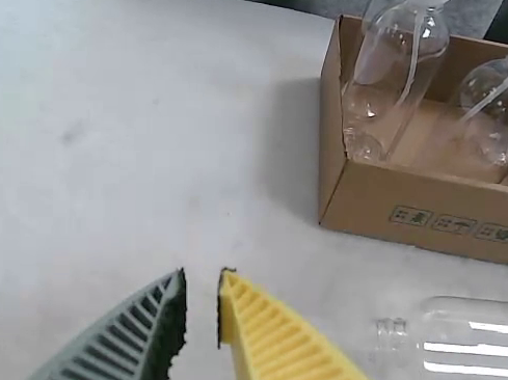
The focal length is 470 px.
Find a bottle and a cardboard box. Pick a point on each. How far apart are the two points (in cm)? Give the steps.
Bottle: at (407, 37), depth ≈ 23.0 cm
Cardboard box: at (393, 201), depth ≈ 23.2 cm
Gap across the image ≈ 8.1 cm
Depth gap = 23.2 − 23.0 = 0.2 cm
Distance = √(gap across the image² + depth gap²) = √(8.1² + 0.2²) = 8.1 cm
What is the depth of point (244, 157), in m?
0.287
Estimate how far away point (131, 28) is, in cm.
37.2
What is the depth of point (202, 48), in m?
0.366
